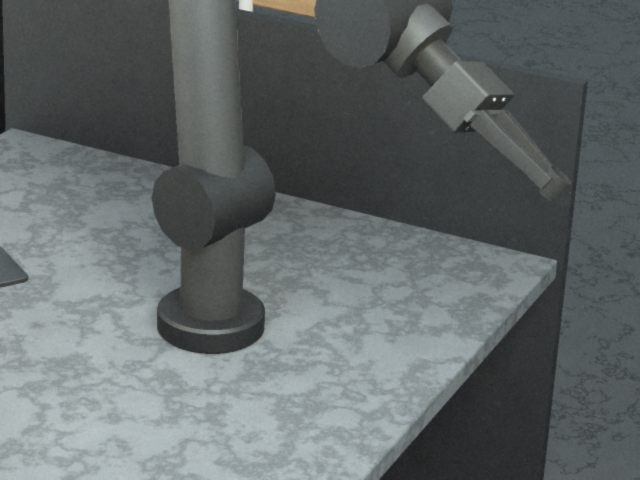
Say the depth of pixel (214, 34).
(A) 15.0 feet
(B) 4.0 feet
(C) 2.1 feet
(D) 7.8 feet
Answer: D
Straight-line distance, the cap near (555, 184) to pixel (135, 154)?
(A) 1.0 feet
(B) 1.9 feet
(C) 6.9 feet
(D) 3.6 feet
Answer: D
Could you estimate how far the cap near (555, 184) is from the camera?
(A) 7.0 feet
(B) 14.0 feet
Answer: A
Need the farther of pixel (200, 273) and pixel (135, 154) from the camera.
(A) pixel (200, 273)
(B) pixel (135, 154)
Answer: B
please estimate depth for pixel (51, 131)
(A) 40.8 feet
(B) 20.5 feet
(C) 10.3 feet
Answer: C
